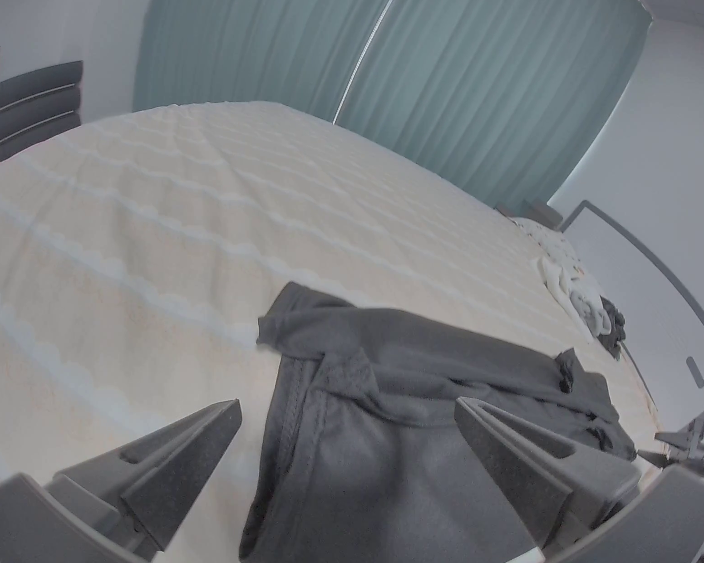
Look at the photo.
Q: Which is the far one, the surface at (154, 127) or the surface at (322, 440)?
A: The surface at (154, 127), it's more distant.
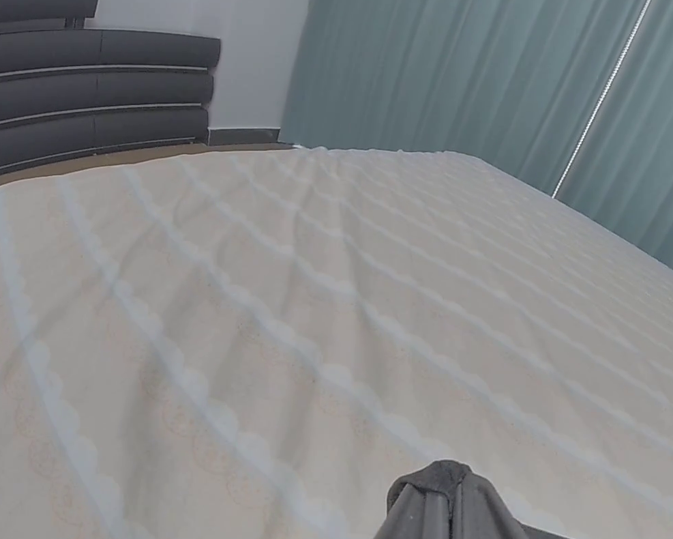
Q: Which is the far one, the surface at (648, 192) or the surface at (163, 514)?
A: The surface at (648, 192), it's more distant.
